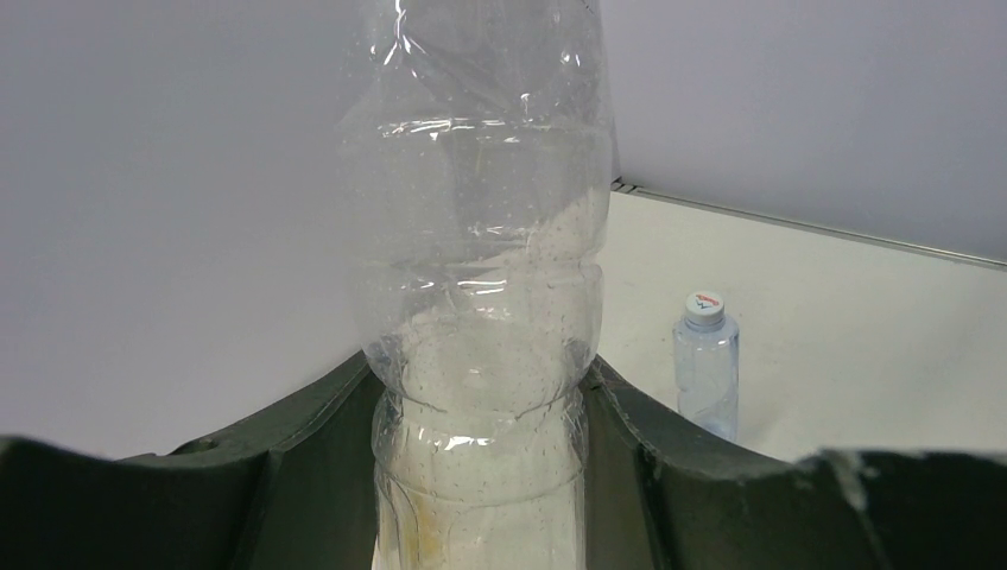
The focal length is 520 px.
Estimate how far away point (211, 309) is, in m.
0.647
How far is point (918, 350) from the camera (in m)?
0.558
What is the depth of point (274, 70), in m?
0.607
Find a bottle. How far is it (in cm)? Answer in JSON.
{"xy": [708, 327], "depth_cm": 43.2}
